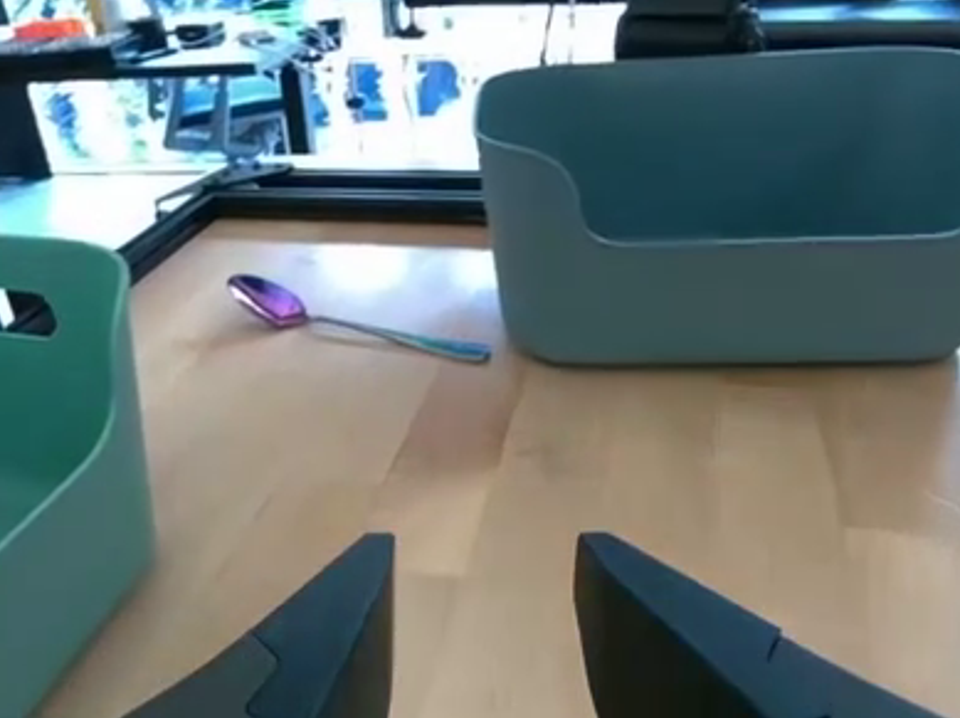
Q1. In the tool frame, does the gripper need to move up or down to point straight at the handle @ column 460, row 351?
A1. down

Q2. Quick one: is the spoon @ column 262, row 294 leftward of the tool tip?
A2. Yes.

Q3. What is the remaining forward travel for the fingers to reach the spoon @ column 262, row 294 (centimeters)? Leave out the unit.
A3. 40.0

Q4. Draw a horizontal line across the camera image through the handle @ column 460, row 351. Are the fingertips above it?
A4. No.

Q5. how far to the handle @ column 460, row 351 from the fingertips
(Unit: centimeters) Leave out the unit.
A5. 34.2

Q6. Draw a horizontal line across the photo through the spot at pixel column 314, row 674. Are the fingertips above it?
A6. Yes.

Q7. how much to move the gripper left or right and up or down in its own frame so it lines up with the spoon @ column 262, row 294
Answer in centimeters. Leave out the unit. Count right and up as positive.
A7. [-10.3, -3.8]

